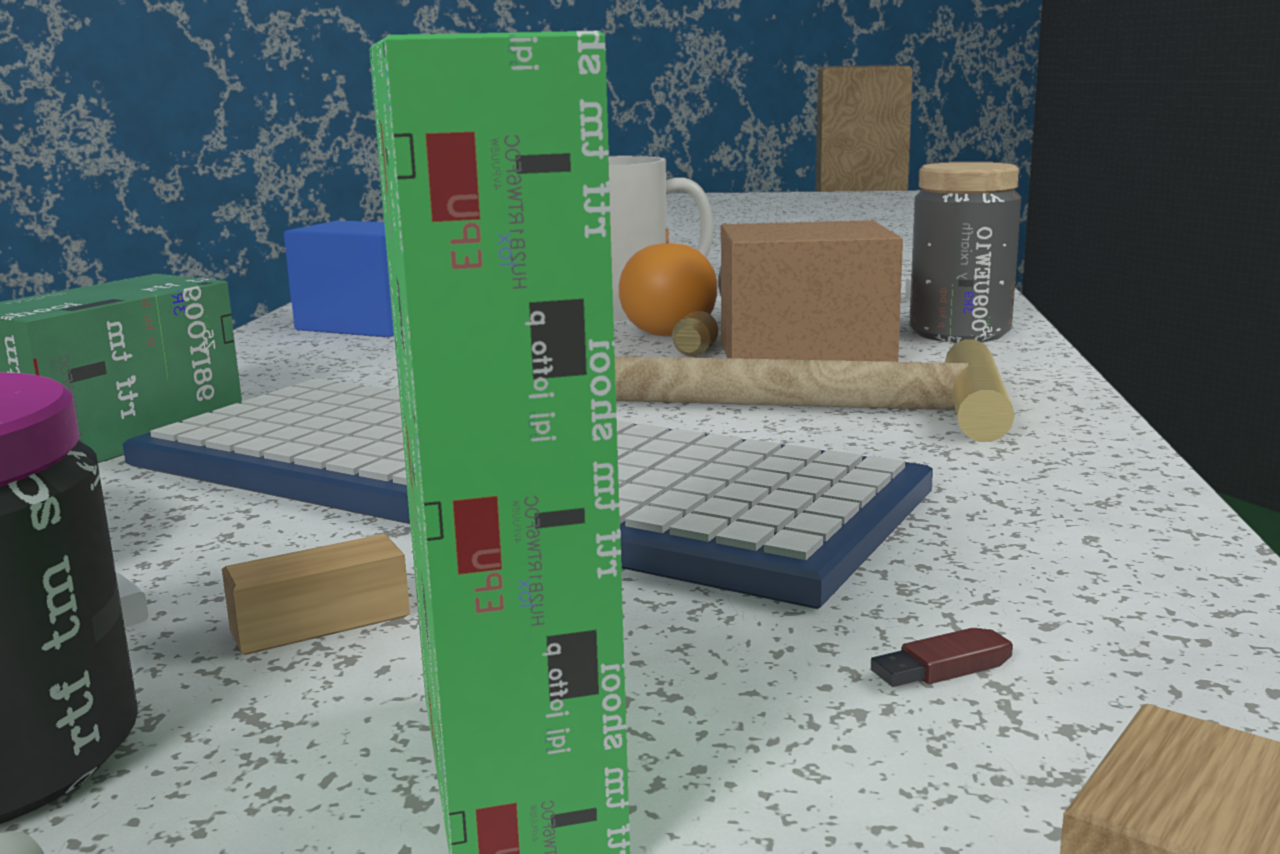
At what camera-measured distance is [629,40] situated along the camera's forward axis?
2848 millimetres

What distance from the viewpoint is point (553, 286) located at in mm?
238

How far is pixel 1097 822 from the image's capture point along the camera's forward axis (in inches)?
8.54

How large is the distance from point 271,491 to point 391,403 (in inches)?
4.02

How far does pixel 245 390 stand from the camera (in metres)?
0.716

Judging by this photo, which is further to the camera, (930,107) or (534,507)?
(930,107)

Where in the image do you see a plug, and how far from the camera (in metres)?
[695, 333], 0.758 metres

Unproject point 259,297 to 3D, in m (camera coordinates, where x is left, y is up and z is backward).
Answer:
(0.826, 0.281, -2.599)

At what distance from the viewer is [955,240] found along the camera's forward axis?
76.6 centimetres

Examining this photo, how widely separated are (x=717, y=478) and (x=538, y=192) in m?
0.275

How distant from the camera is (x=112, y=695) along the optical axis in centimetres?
32.4

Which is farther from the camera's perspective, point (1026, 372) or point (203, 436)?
point (1026, 372)

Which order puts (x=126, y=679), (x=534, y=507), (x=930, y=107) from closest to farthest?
1. (x=534, y=507)
2. (x=126, y=679)
3. (x=930, y=107)

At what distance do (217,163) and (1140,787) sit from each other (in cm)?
254.3

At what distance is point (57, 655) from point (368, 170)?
2.461m

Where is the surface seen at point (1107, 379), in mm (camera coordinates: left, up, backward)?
(-1326, 135, -3396)

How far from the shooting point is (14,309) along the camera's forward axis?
573 mm

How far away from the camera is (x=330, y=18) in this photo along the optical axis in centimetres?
252.5
